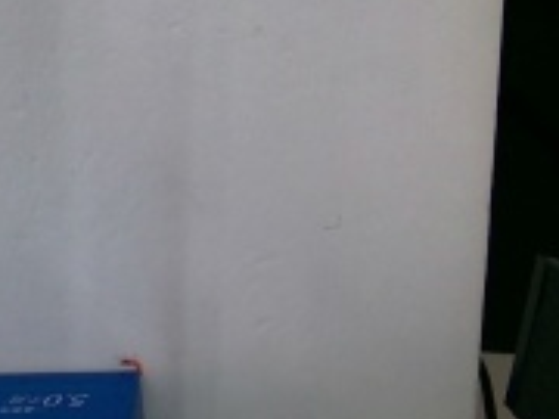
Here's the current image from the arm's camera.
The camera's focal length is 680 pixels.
1. What's the distance to the point at (57, 51) from the camera position? Reply in plain English.
25.7 centimetres.
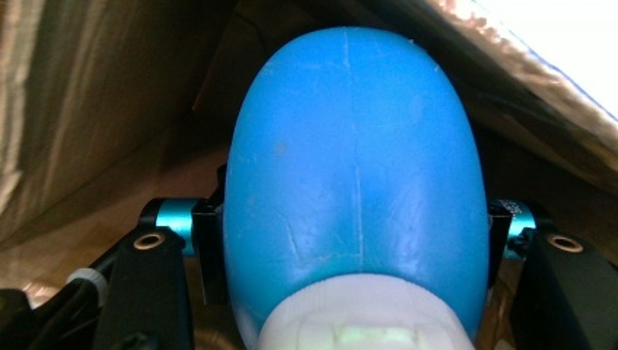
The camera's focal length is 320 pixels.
2. What's the distance to the point at (127, 61) from the camera position? Reply in plain English.
9.2 centimetres.
